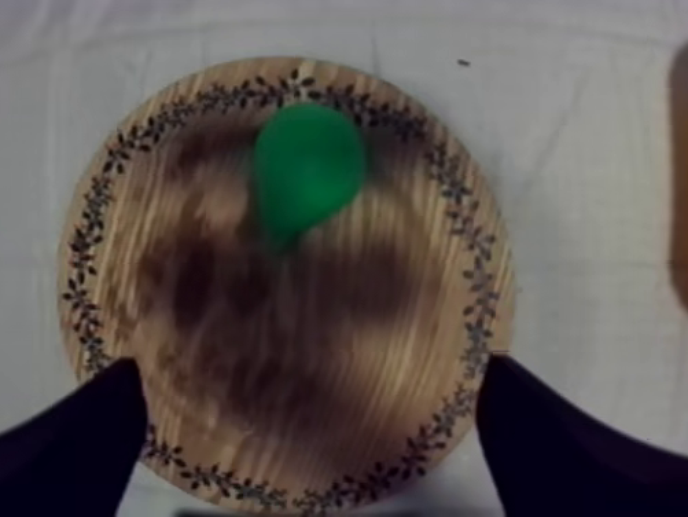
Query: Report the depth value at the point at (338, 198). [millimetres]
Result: 291 mm
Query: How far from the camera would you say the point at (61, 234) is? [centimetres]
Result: 33.8 cm
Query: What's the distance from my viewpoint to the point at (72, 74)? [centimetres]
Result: 33.8 cm
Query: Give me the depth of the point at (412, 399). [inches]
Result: 13.1 in
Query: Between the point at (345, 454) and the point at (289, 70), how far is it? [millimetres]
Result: 251 mm
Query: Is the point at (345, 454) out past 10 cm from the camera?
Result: yes
